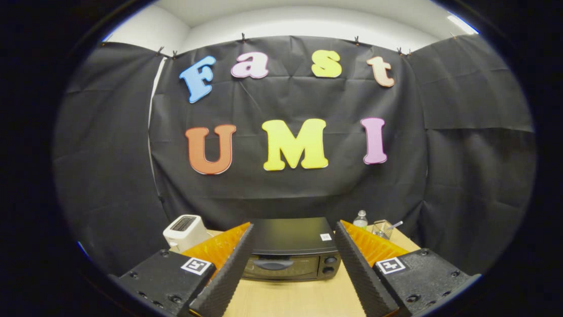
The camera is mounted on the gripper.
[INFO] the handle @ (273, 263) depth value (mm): 339
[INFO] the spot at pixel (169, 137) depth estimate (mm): 877
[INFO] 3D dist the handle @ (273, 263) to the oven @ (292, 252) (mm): 63
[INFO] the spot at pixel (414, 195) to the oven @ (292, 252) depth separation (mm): 452
